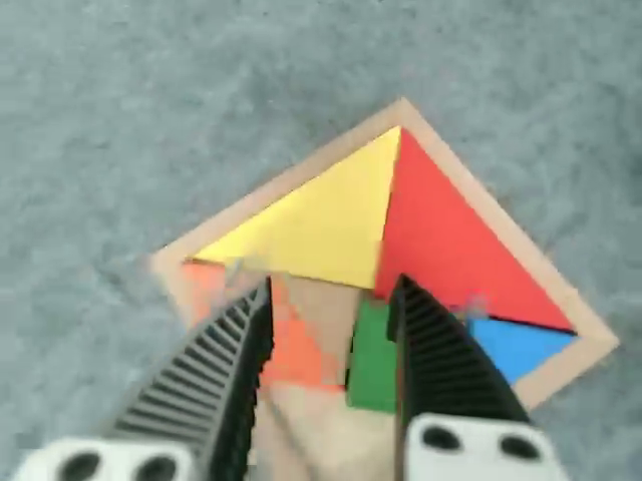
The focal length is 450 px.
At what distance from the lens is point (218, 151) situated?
19.5 cm

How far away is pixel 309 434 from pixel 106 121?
160 millimetres

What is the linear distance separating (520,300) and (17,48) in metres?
0.26

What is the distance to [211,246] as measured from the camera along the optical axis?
0.568 ft

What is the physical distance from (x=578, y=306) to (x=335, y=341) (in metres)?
0.08

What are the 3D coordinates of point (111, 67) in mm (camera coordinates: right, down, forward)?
(-98, -82, 214)

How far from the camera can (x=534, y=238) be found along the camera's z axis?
17.3cm

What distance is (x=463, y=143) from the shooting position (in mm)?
186

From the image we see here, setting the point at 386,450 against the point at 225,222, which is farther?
the point at 225,222

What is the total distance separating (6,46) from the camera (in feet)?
0.74

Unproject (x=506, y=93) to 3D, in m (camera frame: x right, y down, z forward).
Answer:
(0.078, -0.062, 0.191)

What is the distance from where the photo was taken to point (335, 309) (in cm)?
16.1

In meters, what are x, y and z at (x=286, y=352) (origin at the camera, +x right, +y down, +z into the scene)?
(-0.012, 0.039, 0.159)

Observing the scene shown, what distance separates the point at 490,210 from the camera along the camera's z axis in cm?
16.8

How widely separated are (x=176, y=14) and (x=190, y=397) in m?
0.20

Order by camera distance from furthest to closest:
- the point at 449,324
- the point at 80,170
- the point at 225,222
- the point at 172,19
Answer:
the point at 172,19 → the point at 80,170 → the point at 225,222 → the point at 449,324

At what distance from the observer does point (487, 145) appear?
185mm

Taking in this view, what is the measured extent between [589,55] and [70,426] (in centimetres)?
25.3

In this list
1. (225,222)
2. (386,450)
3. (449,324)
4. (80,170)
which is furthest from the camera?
(80,170)

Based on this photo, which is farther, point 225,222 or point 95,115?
point 95,115

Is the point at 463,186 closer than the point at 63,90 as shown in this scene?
Yes

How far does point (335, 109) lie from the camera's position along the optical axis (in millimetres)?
196

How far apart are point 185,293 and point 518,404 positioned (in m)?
0.12
